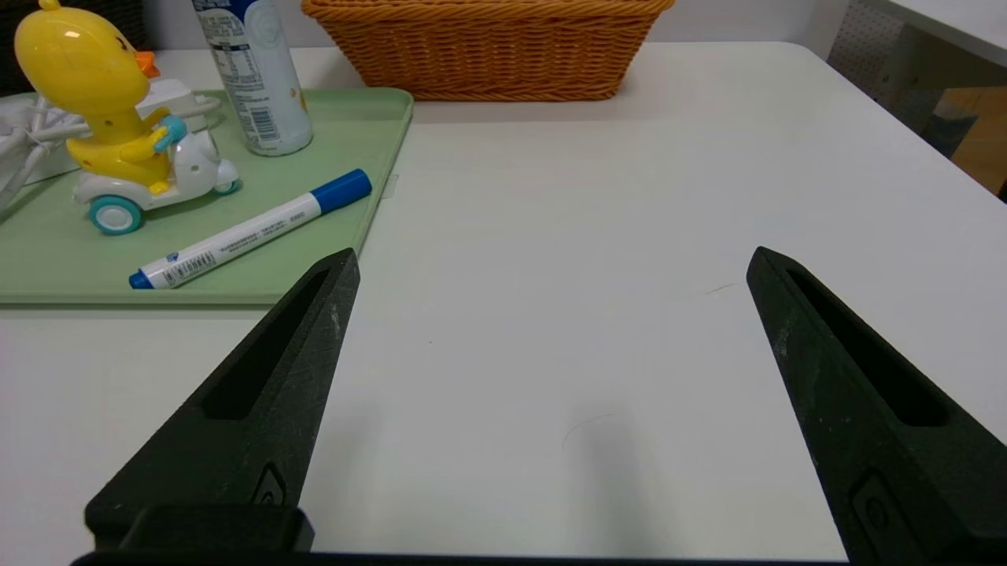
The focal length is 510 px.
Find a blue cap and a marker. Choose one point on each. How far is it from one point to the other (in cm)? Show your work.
Blue cap: pixel (348, 189), depth ≈ 32.5 cm
Marker: pixel (208, 254), depth ≈ 27.8 cm
Offset in the image plane ≈ 7.6 cm
Depth offset = 32.5 - 27.8 = 4.7 cm
Total distance = sqrt(offset in the image plane^2 + depth offset^2) = sqrt(7.6^2 + 4.7^2) = 8.9 cm
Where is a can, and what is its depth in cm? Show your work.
Location: (242, 28)
Edge pixels: (223, 83), (290, 58)
Size in pixels = sqrt((290 - 223)^2 + (83 - 58)^2) = 72 px
True size ≈ 4.8 cm
Depth = focal length * true size / size in pixels = 510 * 4.8 / 72 = 34.0 cm
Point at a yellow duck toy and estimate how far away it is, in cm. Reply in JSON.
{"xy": [85, 69], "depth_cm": 26.1}
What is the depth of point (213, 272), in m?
0.29
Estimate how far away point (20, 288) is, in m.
0.28
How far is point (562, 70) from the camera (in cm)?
42.6
